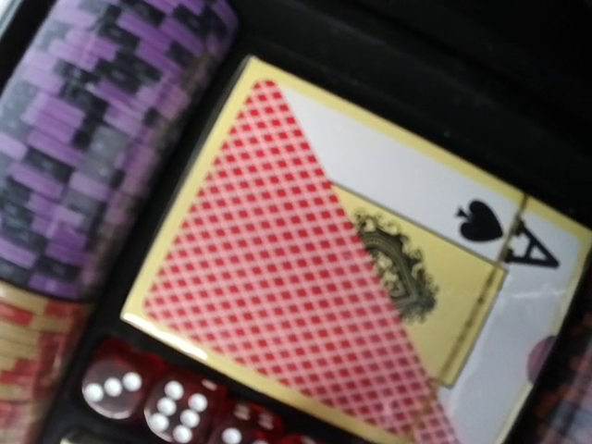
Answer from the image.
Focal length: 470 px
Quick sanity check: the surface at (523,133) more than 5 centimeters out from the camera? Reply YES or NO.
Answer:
YES.
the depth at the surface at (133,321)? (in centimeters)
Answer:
The camera is 9.7 centimeters from the surface at (133,321).
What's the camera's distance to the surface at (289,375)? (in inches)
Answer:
Somewhere near 3.8 inches.
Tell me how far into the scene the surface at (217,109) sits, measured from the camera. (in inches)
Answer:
The surface at (217,109) sits about 3.9 inches away.
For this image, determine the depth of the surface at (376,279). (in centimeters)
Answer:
About 9.8 centimeters.
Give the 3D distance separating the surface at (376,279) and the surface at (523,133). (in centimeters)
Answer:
approx 4.4 centimeters
